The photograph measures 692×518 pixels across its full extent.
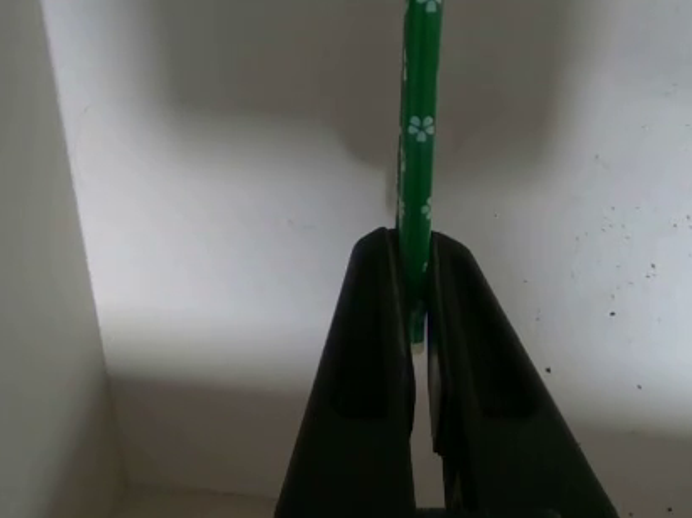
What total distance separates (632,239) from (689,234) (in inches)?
0.55

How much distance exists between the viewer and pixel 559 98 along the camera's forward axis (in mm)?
123

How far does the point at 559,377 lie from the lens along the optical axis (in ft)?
0.55

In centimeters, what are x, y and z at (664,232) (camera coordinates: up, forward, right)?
(0.7, 13.7, 8.2)

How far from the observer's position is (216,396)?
0.18 meters

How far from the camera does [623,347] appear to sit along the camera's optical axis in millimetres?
159

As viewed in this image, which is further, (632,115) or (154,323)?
(154,323)

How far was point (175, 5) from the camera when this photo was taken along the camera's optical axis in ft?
0.41

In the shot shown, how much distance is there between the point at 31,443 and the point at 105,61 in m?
0.10

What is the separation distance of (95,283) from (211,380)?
48 millimetres

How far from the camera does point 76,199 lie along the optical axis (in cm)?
15.4

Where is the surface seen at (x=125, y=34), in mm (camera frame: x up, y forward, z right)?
(52, 128, -51)

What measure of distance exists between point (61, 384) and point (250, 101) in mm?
97

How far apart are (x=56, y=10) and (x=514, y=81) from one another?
0.11 meters

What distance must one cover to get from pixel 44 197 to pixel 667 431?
0.654 feet

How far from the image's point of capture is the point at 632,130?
124mm

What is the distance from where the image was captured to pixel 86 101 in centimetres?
13.7

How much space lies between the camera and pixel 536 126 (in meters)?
0.13

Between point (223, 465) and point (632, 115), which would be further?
point (223, 465)

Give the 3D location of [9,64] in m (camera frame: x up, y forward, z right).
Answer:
(0.043, 0.124, -0.075)
